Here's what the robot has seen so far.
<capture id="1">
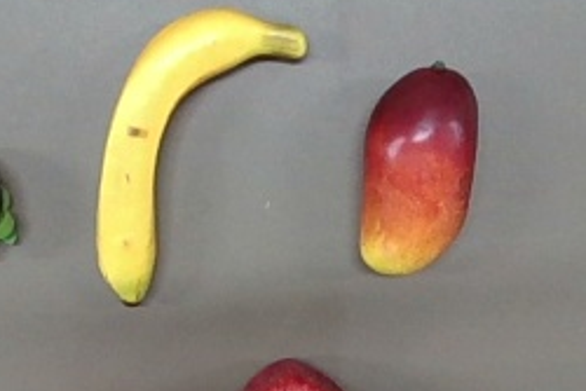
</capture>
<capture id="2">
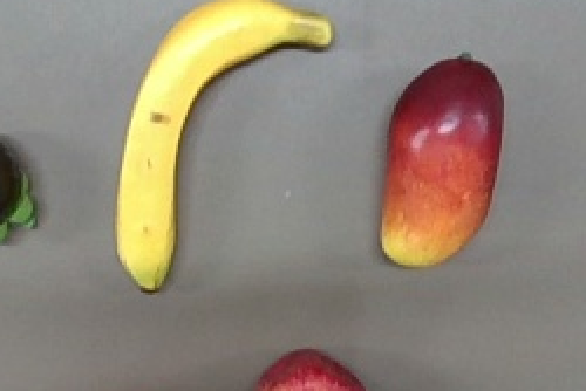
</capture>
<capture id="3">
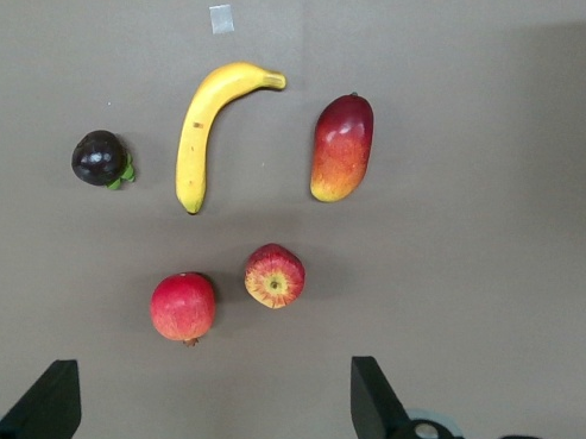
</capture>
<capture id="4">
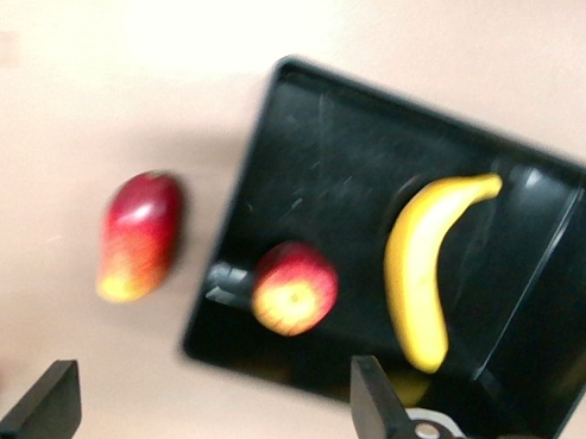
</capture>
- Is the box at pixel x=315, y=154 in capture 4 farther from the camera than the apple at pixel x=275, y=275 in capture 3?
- no
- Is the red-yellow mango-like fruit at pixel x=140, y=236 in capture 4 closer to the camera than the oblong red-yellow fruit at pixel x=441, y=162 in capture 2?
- yes
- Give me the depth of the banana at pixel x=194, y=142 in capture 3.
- 0.513 m
